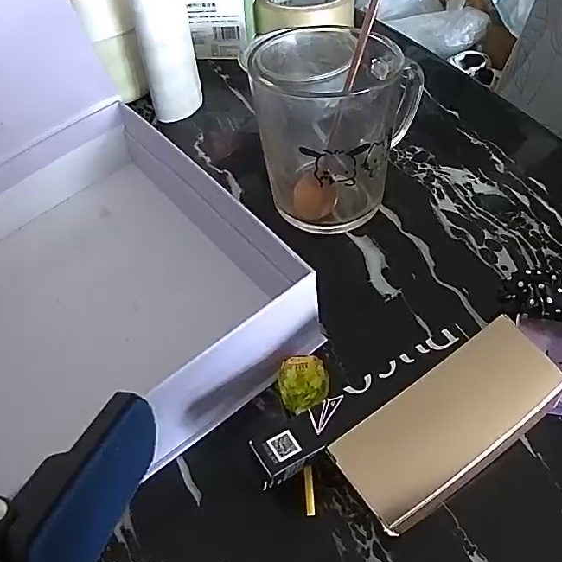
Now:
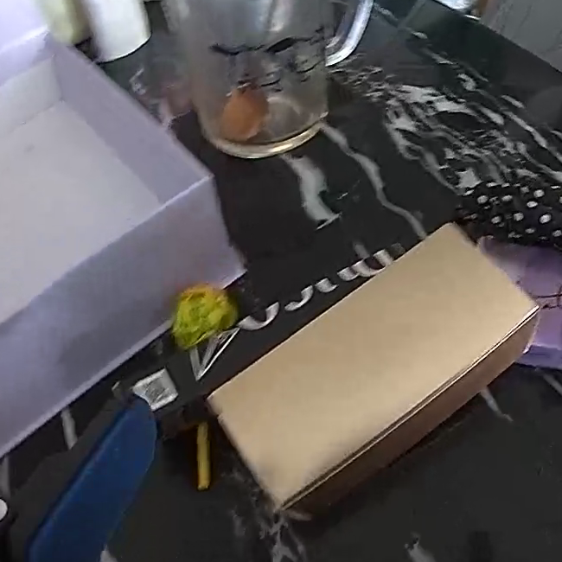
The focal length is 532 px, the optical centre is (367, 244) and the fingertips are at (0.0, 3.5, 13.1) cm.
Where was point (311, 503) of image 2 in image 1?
[403, 526]
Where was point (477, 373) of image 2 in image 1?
[522, 429]
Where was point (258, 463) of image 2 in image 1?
[365, 499]
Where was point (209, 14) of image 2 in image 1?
[300, 121]
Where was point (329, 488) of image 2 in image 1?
[417, 515]
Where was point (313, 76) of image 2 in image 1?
[379, 170]
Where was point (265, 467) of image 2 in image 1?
[372, 501]
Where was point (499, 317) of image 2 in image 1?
[540, 387]
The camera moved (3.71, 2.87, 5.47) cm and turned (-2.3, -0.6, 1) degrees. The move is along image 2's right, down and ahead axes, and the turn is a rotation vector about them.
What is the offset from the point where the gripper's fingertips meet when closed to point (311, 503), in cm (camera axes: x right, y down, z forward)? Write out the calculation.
In image 1: (403, 526)
Lens distortion: too large to triangulate
Estimated depth ≈ 14.9 cm
Right of the camera ≈ -1.7 cm
Down from the camera ≈ 8.0 cm
Offset = (right, down, depth) - fingertips = (-1.7, 8.0, 14.9) - (0.0, 3.5, 13.1) = (-1.7, 4.5, 1.8) cm
If I closed now, would that point be between the fingertips? no
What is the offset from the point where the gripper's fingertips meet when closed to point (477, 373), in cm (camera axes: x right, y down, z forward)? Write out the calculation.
In image 1: (522, 429)
Lens distortion: too large to triangulate
Estimated depth ≈ 16.2 cm
Right of the camera ≈ 3.5 cm
Down from the camera ≈ 4.1 cm
Offset = (right, down, depth) - fingertips = (3.5, 4.1, 16.2) - (0.0, 3.5, 13.1) = (3.5, 0.6, 3.1) cm
If I closed now, would that point be between the fingertips? no
